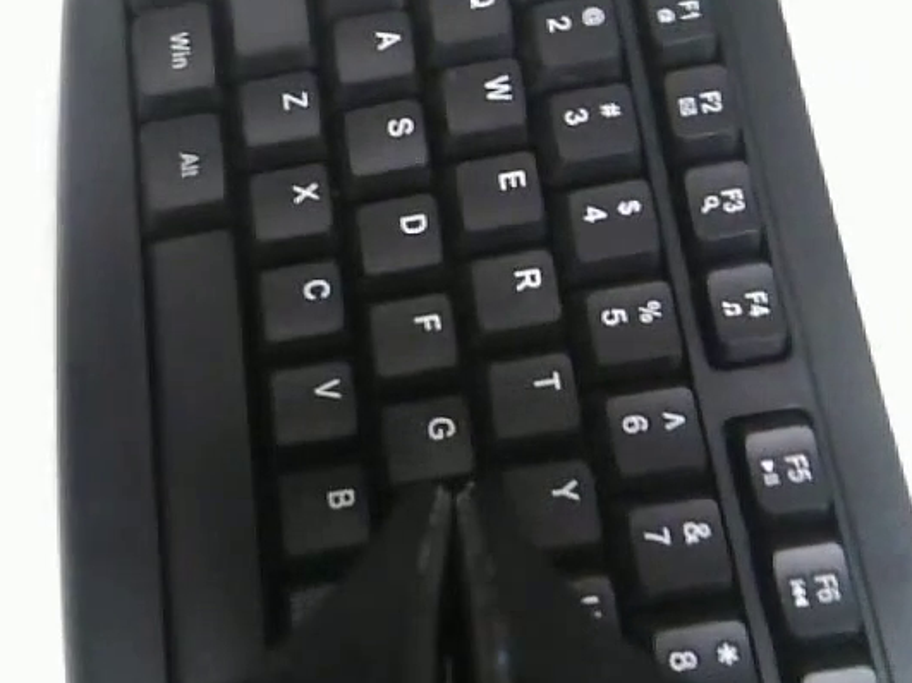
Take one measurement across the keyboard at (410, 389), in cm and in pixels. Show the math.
Physical size ≈ 14.3 cm
Endpoints: (60, 389), (878, 389)
Size in the image = 878 − 60 = 818 px
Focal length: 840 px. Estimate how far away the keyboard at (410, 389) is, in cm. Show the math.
Distance = focal length × physical size / size in the image = 840 × 14.3 / 818 = 14.7 cm
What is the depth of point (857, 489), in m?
0.14
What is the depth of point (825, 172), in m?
0.17
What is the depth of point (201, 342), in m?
0.15
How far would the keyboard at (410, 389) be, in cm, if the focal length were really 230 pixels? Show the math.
Distance = focal length × physical size / size in the image = 230 × 14.3 / 818 = 4.0 cm
